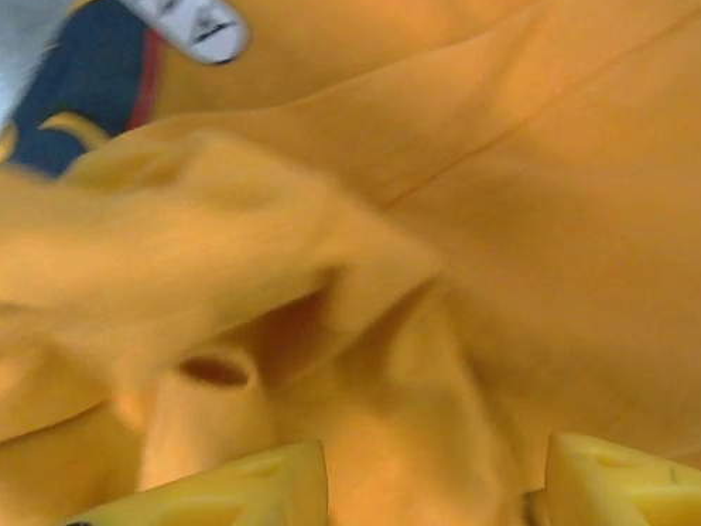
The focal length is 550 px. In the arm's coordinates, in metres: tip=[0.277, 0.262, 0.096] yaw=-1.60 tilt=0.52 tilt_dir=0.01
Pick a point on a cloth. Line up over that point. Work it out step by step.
Cloth: at (523, 177)
Going straight down, the gripper lands at: (440, 400)
Gap right in the picture: about 0.027 m
Gap up in the picture: about 0.065 m
Picture right, in the arm's axes = (cos(yaw), sin(yaw)) = (cos(-1.60), sin(-1.60)) = (-0.029, -1.000)
Picture up, in the arm's axes = (-sin(yaw), cos(yaw)) = (1.000, -0.029)
Move = gap right * picture right + gap up * picture up = 0.027 * (-0.029, -1.000) + 0.065 * (1.000, -0.029) = (0.064, -0.029) m
Goal = tip + move = (0.277, 0.262) + (0.064, -0.029) = (0.341, 0.233) m
Length of the move = sqrt(0.064^2 + (-0.029)^2) = 0.070 m
Lined up to begin with (within 0.02 m)? 0.070 >= 0.02, so no
